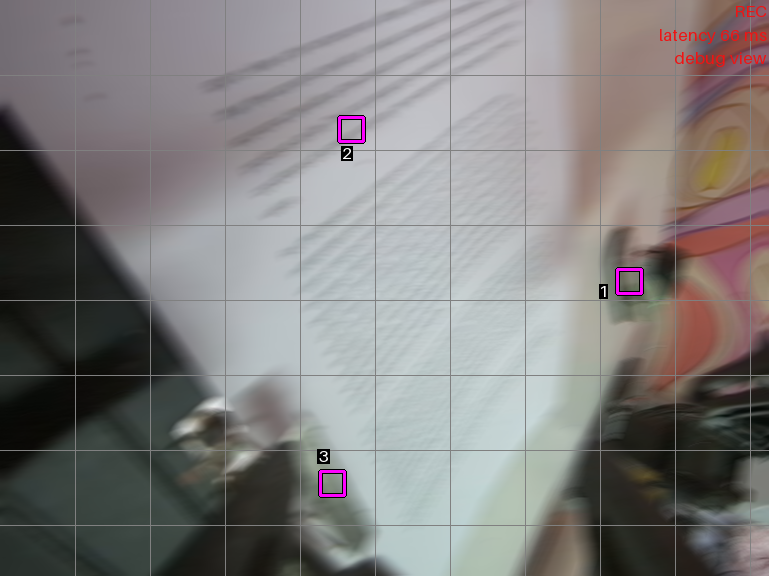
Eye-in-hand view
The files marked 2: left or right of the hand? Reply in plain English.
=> Easy: left.
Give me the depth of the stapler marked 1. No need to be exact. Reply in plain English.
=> Its depth is about 46 cm.
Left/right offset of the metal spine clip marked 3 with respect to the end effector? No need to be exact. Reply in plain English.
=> Roughly 4 cm left for the metal spine clip marked 3.
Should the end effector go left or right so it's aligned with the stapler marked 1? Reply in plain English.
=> right
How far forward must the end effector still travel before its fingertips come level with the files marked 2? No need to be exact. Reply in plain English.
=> It's 7 cm.
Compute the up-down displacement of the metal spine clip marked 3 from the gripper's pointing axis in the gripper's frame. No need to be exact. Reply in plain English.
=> A correction of 6 cm down.
